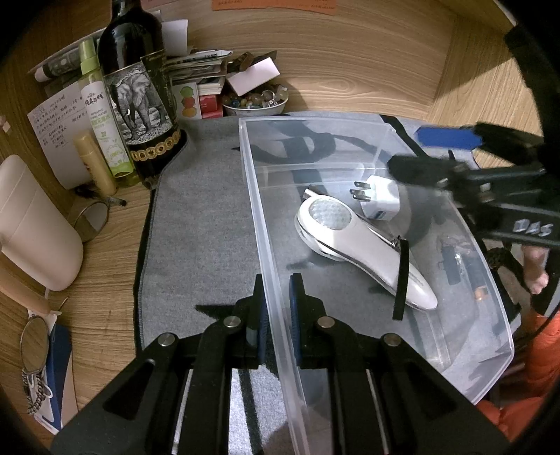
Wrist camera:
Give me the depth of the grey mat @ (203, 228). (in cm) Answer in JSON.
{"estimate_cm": 19.6}
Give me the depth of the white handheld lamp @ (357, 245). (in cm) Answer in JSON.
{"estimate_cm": 15.6}
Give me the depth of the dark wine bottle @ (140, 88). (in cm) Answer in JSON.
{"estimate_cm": 13.5}
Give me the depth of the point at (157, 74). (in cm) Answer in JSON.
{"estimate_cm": 14.0}
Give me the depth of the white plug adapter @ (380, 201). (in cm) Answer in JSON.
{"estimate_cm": 19.0}
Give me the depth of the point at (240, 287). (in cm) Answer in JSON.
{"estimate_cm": 16.6}
